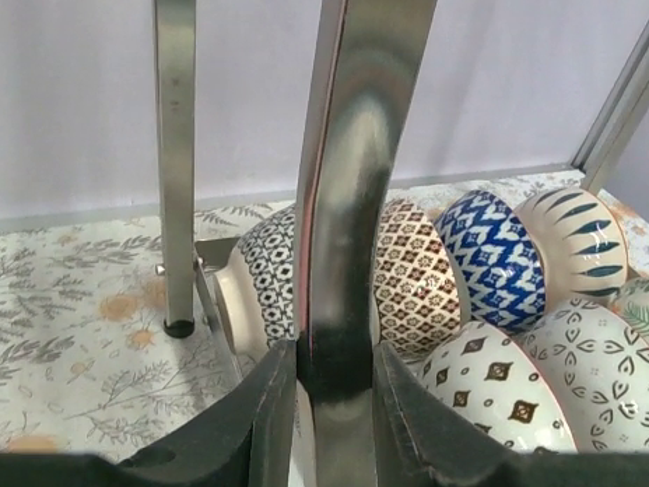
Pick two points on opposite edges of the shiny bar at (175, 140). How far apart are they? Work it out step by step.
True span ≈ 1.9 cm
Opposite edges: (158, 140), (193, 140)
Span in the image = 193 − 158 = 35 px
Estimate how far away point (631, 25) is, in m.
0.710
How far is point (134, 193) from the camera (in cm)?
53.3
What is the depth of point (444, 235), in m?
0.381
